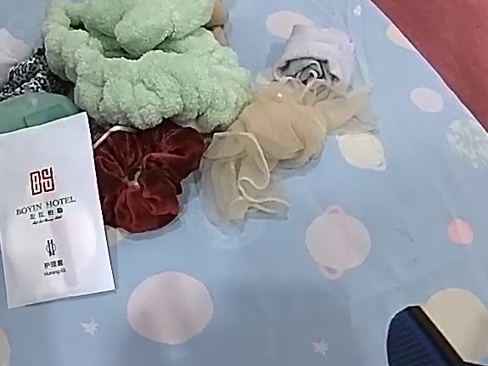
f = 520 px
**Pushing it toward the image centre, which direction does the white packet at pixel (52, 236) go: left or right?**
right

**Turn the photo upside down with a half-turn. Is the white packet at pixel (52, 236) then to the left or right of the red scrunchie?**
right

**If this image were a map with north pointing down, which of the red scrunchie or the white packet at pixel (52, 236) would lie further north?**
the white packet

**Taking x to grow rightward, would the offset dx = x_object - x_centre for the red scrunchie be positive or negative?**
negative

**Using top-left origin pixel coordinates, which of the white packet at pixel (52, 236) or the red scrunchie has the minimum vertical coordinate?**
the red scrunchie

